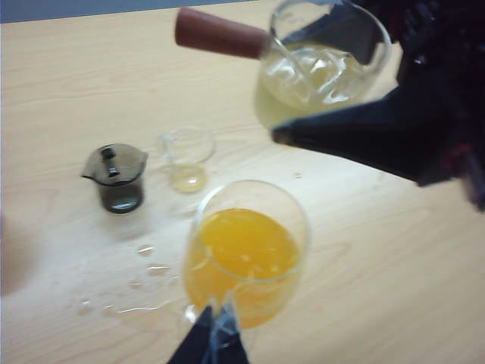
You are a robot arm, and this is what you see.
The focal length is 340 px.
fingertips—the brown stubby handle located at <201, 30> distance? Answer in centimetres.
14 centimetres
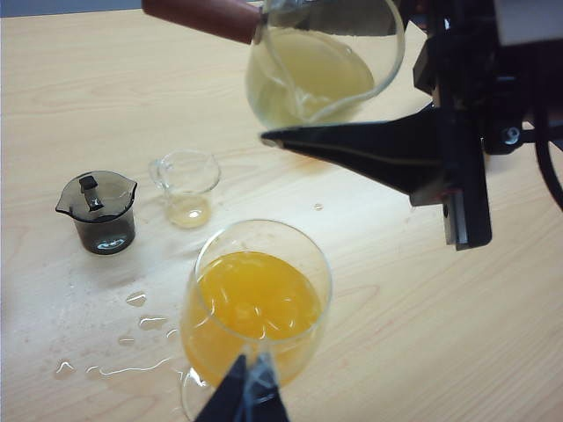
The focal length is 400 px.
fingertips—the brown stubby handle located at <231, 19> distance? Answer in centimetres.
13 centimetres
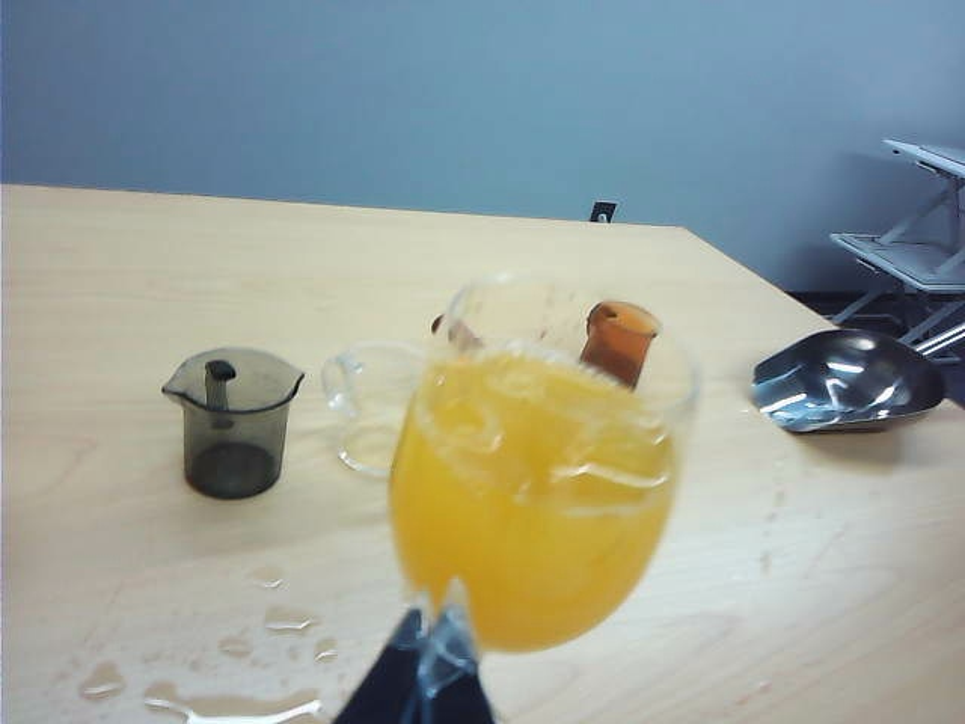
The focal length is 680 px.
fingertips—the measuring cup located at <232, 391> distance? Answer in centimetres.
32 centimetres
